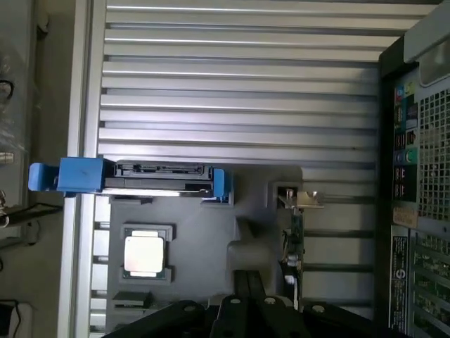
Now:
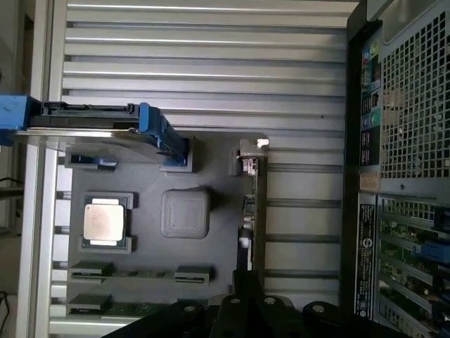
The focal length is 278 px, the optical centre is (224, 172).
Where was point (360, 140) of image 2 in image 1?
[393, 174]
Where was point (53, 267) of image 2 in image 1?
[91, 297]
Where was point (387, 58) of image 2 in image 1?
[424, 100]
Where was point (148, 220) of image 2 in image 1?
[186, 250]
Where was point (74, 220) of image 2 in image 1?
[114, 252]
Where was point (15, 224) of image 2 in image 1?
[27, 234]
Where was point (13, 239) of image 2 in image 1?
[25, 248]
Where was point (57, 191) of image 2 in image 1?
[95, 222]
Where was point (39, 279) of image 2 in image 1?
[78, 308]
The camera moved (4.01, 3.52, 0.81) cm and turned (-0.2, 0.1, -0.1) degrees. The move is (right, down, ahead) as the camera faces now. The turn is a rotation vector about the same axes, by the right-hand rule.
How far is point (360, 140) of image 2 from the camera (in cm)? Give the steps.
In image 1: (393, 174)
Lens distortion: small
Without the rotation = (393, 174) rotated by (0.2, -0.1, 0.1) degrees = (392, 173)
Disparity in y = 173 - 140 = 33 px
Pixels from centre = 173 - 172 = 1 px
Depth = (focal length × move down - pixels from centre × move ahead) / disparity = (278 × 3.52 - 1 × 0.81) / 33 = (978.56 - 0.81) / 33 = 977.75 / 33 = 29.6 cm
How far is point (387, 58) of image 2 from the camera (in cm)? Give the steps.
In image 1: (424, 100)
Lens distortion: small
Without the rotation = (424, 100) rotated by (0.2, -0.1, 0.1) degrees = (424, 99)
Disparity in y = 99 - 58 = 41 px
Pixels from centre = 99 - 172 = -73 px
Depth = (focal length × move down - pixels from centre × move ahead) / disparity = (278 × 3.52 - (-73) × 0.81) / 41 = (978.56 - (-59.13)) / 41 = 1037.69 / 41 = 25.3 cm
